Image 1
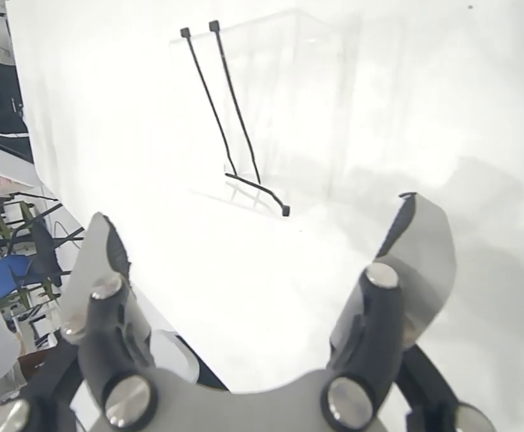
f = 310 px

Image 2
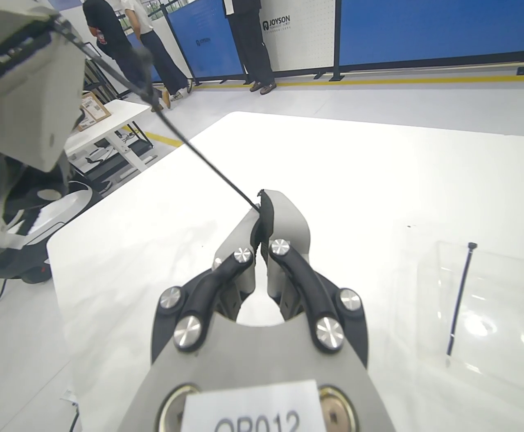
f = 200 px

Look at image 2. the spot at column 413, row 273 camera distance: 7.7 inches
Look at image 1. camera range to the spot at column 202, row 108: 8.8 inches
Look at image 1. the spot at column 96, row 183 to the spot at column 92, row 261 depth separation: 12.1 inches
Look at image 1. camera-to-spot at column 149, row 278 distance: 14.4 inches
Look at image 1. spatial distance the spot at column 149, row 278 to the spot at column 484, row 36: 14.6 inches
